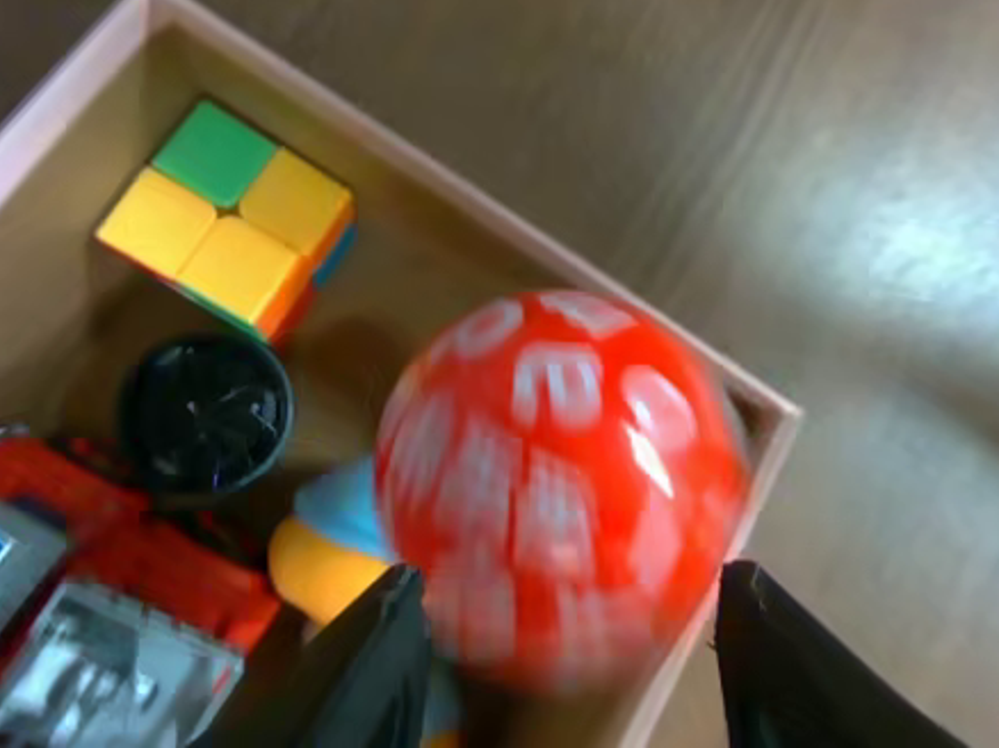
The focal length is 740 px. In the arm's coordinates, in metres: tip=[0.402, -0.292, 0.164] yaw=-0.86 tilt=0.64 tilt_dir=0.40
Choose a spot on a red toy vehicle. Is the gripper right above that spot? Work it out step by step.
Red toy vehicle: at (33, 578)
Where the gripper would land: (465, 506)
Error right in the picture ≈ -0.104 m
Error up in the picture ≈ -0.011 m
Picture right, in the arm's axes = (cos(yaw), sin(yaw)) = (cos(-0.86), sin(-0.86)) = (0.652, -0.758)
Picture up, in the arm's axes = (-sin(yaw), cos(yaw)) = (0.758, 0.652)
Move = error right × picture right + error up × picture up = -0.104 × (0.652, -0.758) + (-0.011) × (0.758, 0.652) = (-0.076, 0.072) m
Goal = tip + move = (0.402, -0.292) + (-0.076, 0.072) = (0.326, -0.220) m
Length of the move = √((-0.076)² + 0.072²) = 0.105 m
Lined up (within 0.02 m)? 0.105 ≥ 0.02, so no
